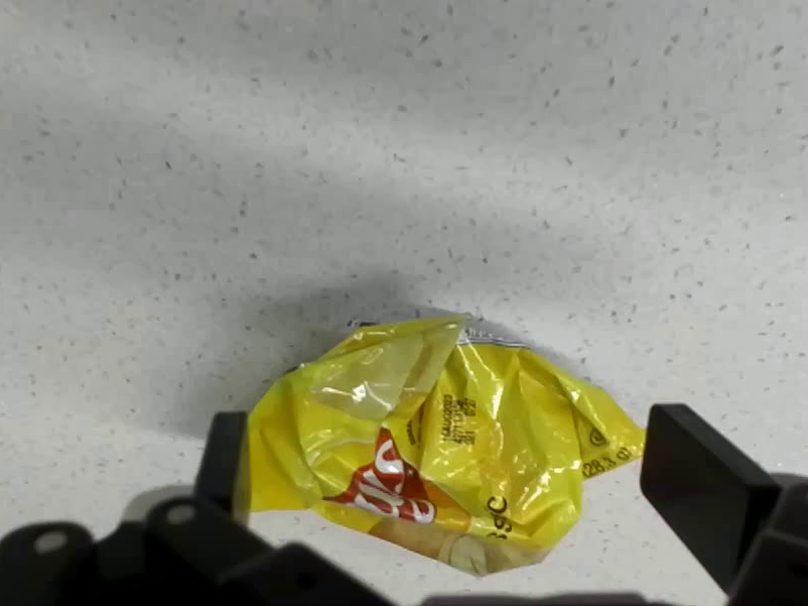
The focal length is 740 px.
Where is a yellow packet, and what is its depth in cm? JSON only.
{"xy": [453, 454], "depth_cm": 26.9}
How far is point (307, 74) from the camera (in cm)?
22.4
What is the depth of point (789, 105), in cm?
21.8
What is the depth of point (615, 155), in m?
0.231
